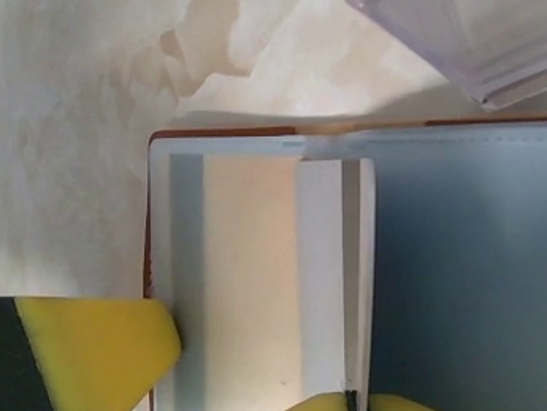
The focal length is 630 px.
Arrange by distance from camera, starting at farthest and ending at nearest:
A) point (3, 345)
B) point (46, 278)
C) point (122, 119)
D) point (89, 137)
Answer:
point (46, 278) > point (89, 137) > point (122, 119) > point (3, 345)

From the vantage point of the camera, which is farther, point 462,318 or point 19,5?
point 19,5

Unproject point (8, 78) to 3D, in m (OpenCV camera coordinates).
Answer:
(-0.119, -0.058, 0.300)

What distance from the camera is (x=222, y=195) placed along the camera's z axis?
0.150 metres

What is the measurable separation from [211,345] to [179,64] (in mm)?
78

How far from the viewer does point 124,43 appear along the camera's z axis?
8.08 inches

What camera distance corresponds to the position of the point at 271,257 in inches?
5.43

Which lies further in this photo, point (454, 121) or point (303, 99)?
point (303, 99)

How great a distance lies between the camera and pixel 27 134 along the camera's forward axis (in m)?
0.283

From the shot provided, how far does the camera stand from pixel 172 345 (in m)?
0.158

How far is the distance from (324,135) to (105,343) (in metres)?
0.067

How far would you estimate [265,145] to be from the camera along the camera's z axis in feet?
0.445

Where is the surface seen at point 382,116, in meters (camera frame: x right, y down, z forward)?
(0.021, -0.017, 0.119)

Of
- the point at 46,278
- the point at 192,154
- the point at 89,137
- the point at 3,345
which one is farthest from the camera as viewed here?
the point at 46,278

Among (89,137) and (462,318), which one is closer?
(462,318)

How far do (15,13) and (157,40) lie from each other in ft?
0.437

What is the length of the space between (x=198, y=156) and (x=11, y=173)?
17.9 centimetres

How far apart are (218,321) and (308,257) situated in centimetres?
3.7

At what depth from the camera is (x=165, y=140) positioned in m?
0.165

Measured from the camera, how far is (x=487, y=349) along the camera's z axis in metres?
0.090

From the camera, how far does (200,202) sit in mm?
158

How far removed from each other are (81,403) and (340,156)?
7.3cm

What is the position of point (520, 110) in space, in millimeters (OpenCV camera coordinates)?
(39, -15, 95)
